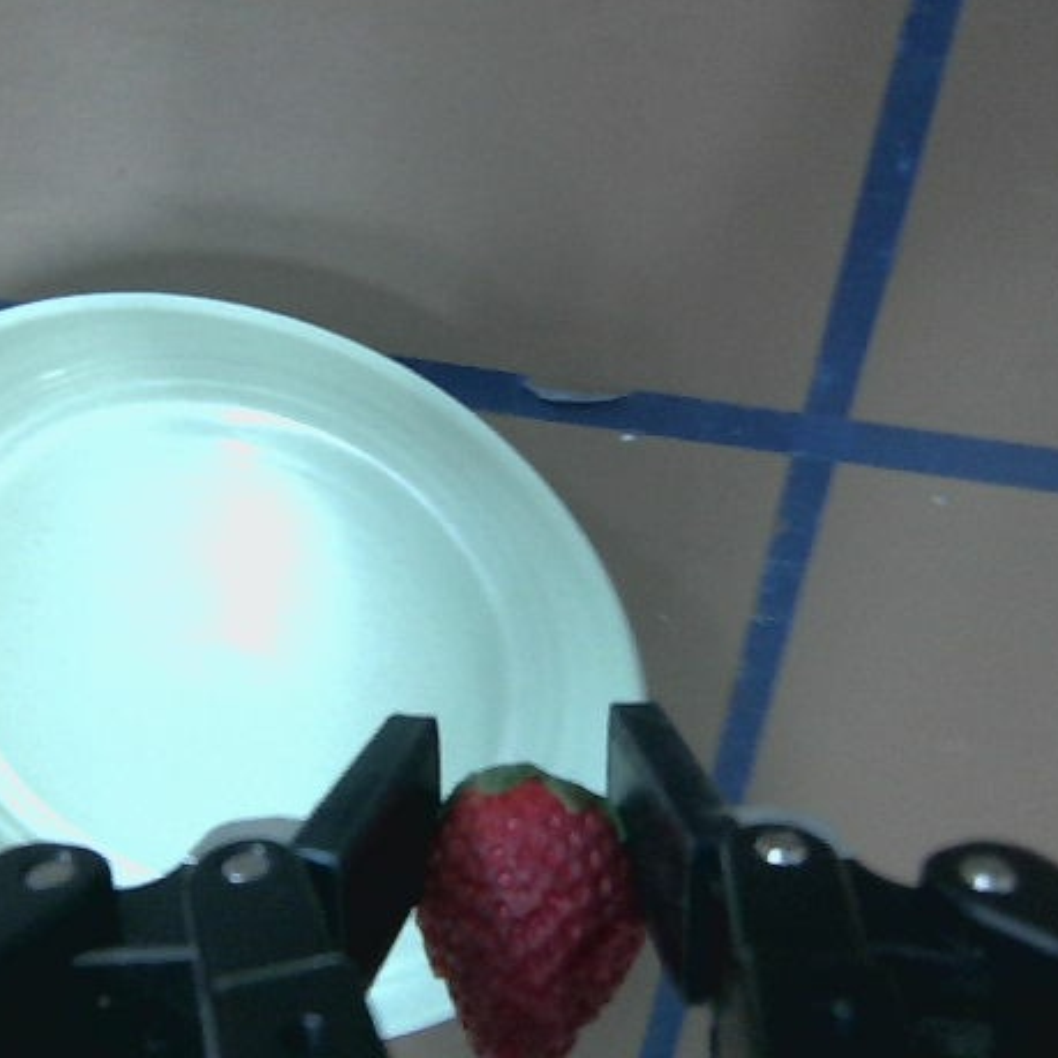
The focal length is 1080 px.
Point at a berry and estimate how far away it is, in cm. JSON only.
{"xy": [529, 909], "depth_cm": 13.3}
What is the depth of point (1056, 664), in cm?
24.9
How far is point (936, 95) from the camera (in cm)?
20.2
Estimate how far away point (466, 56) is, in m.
0.205
